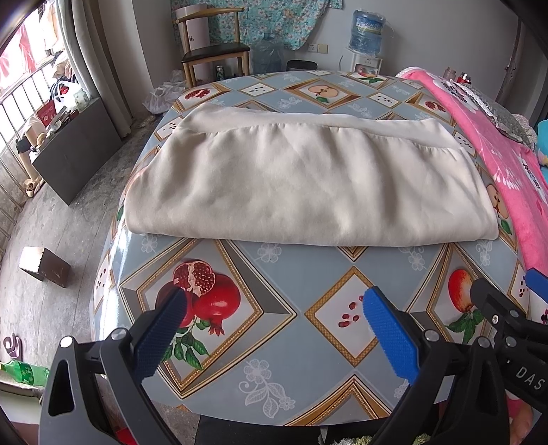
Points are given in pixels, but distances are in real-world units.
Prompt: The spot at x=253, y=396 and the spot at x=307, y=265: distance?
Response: About 13.0 centimeters

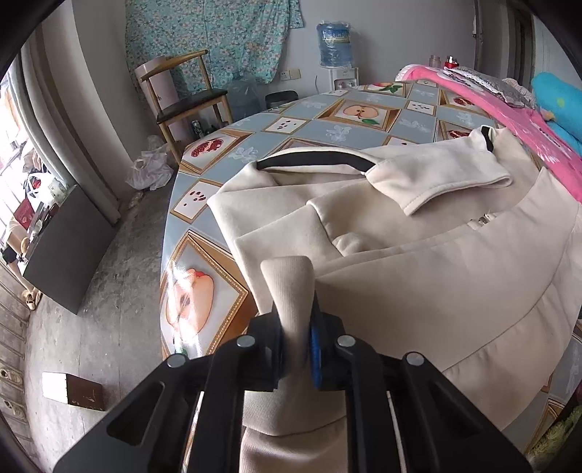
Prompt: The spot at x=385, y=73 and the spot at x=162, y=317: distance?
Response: About 230.6 centimeters

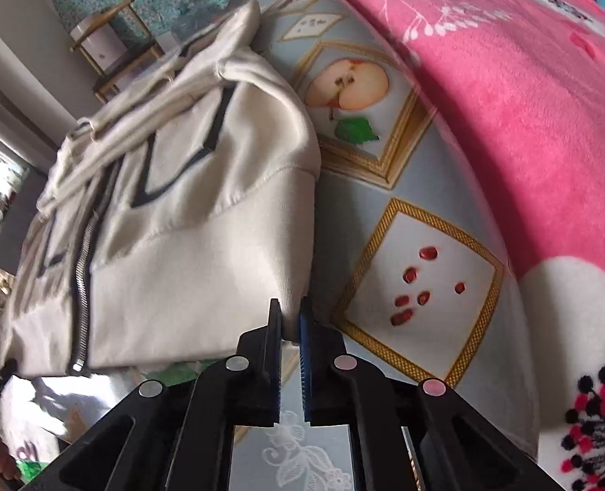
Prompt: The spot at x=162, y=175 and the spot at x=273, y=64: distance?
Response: About 14.9 centimeters

